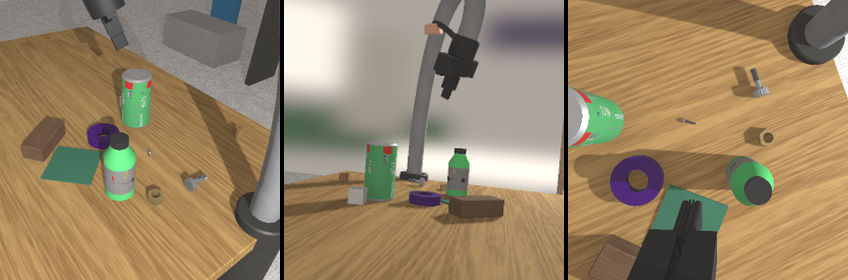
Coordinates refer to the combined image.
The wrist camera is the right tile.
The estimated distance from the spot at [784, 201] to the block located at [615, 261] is 10 inches.
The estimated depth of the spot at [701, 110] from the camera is 15 inches.
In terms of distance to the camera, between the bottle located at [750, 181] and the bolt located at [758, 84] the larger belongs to the bolt.
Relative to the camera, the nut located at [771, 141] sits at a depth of 15 inches.
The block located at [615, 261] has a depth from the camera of 14 inches.
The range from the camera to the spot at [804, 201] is 16 inches.
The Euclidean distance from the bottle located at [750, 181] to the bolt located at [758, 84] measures 6 inches.
